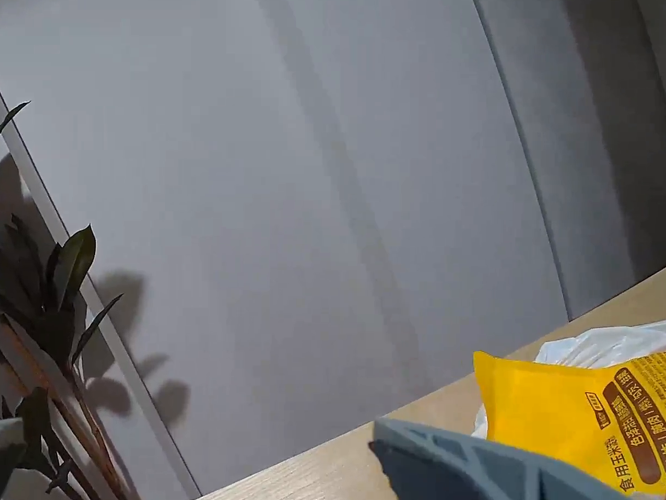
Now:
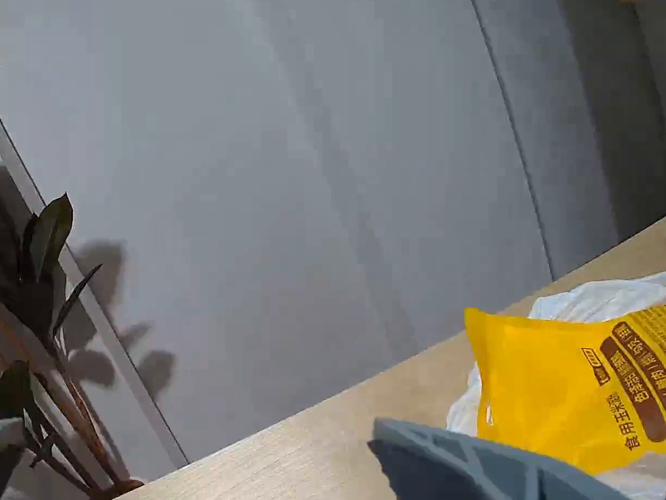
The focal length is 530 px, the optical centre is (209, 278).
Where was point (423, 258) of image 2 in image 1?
[439, 295]
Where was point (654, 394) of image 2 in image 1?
[649, 438]
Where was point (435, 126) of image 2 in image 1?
[452, 165]
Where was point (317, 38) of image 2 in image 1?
[337, 79]
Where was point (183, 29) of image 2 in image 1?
[207, 69]
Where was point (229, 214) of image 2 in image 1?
[248, 247]
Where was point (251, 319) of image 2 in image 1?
[267, 352]
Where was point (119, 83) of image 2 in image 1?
[144, 119]
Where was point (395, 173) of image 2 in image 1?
[412, 210]
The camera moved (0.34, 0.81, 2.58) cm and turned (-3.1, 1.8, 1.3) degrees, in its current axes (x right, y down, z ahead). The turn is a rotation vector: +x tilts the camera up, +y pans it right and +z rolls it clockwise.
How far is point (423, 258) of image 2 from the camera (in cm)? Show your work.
Same point in image 1: (439, 295)
Lens distortion: small
Without the rotation = (439, 295) rotated by (3.1, -1.8, -1.3) degrees = (419, 261)
Disparity in x = 419 − 423 = -4 px, too small to triangulate
Estimated depth ≈ 151.4 cm
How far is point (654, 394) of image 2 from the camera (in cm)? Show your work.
Same point in image 1: (649, 438)
Lens distortion: too large to triangulate
Estimated depth ≈ 27.9 cm
